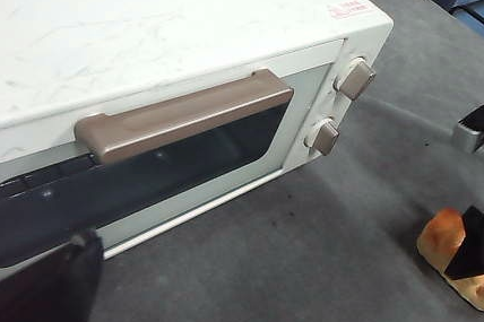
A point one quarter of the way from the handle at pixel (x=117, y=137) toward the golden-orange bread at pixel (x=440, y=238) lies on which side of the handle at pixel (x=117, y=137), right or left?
right
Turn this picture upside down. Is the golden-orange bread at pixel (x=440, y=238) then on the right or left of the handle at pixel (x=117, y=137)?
left
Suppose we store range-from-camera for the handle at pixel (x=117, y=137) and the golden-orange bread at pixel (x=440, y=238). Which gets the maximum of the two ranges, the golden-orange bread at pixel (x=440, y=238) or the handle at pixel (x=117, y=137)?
the golden-orange bread
